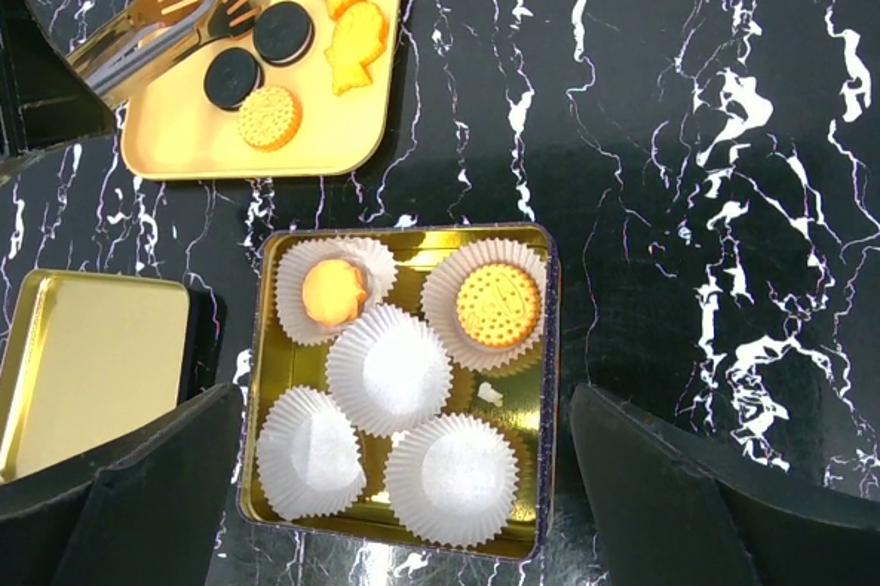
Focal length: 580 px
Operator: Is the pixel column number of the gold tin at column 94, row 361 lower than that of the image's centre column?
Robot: yes
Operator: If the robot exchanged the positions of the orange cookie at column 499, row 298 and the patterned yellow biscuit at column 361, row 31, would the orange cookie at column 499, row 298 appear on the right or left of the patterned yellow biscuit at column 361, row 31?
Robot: left
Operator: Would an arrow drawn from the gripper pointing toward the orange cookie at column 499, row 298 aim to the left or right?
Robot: right
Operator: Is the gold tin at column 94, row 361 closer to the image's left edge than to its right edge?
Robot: yes
